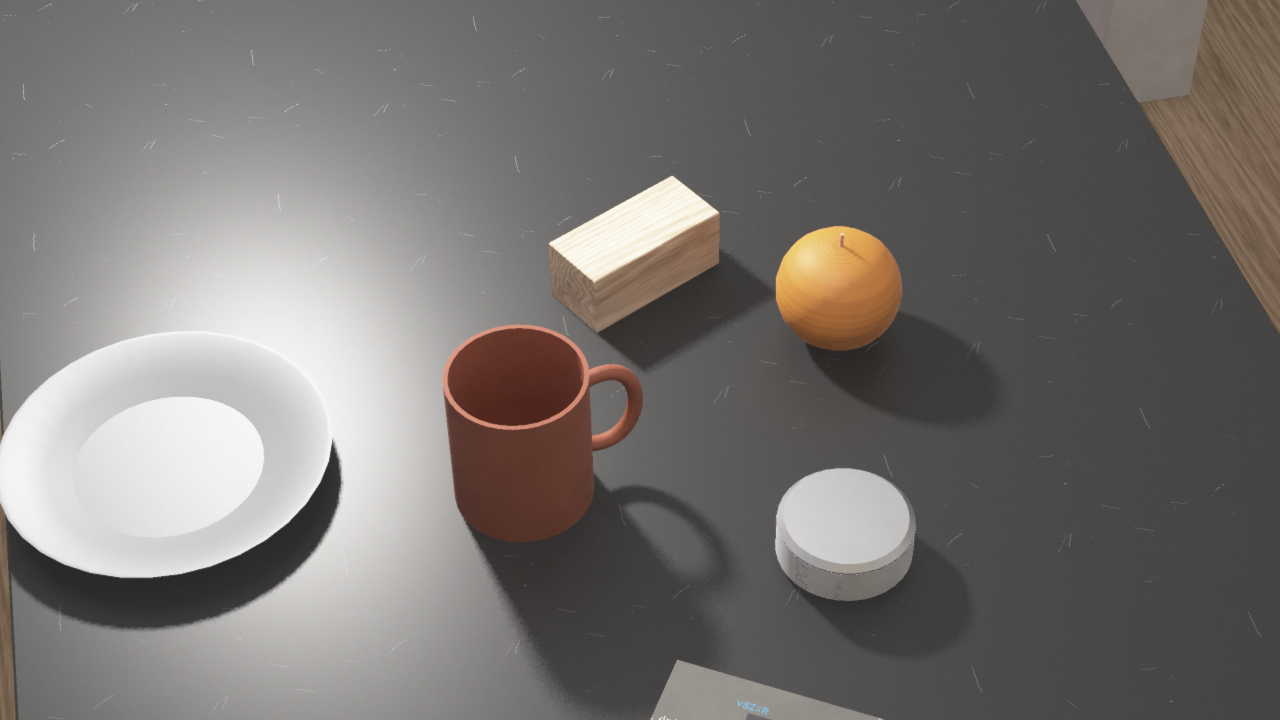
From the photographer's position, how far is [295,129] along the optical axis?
1.74 meters

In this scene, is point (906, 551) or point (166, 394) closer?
point (906, 551)

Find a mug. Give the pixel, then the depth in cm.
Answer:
(530, 460), 139.5 cm

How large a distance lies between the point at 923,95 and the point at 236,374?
570 mm

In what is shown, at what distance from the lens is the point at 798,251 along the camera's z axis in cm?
153.0

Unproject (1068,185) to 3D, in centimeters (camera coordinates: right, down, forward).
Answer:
(31.1, -12.7, 167.8)

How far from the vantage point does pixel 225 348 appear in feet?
5.08

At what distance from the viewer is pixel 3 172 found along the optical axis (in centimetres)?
170.6

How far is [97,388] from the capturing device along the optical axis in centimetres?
153.0

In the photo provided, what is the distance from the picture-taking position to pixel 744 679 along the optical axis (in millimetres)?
1307

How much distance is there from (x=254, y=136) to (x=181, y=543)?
0.41 meters

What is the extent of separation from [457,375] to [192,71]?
48.6 cm

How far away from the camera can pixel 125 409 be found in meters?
1.53

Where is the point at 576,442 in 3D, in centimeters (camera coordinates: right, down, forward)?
(-3.9, 5.0, 141.0)

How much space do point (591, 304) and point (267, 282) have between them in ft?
0.77

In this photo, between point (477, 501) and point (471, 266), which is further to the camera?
point (471, 266)

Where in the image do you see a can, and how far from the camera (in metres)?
(845, 534), 1.402 metres

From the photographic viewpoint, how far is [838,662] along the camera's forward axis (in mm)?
1377

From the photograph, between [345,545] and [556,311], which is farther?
[556,311]
